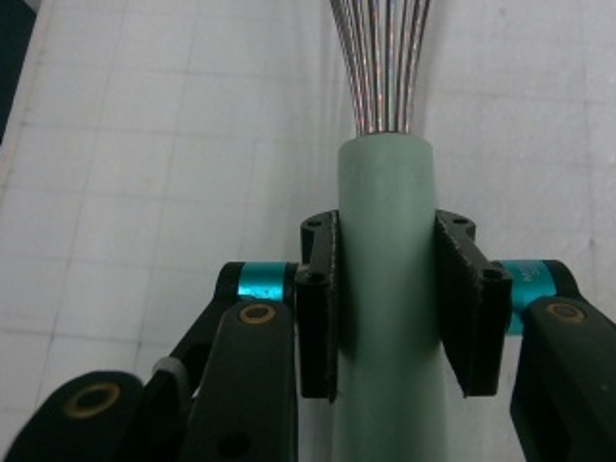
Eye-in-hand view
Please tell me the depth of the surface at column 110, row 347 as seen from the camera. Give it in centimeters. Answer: It's 11.2 cm away.
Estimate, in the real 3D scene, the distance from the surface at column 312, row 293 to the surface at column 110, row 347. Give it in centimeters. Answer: I'd say 7.1 cm.
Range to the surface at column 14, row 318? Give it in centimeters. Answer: Estimated at 11.6 cm.
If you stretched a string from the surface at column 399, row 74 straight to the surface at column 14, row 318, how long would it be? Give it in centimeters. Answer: Approximately 11.7 cm.
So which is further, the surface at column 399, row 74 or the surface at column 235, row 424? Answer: The surface at column 399, row 74 is further away.
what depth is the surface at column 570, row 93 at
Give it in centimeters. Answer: The camera is 11.7 cm from the surface at column 570, row 93.
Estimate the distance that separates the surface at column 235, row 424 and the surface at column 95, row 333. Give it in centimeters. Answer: Roughly 8.3 cm.
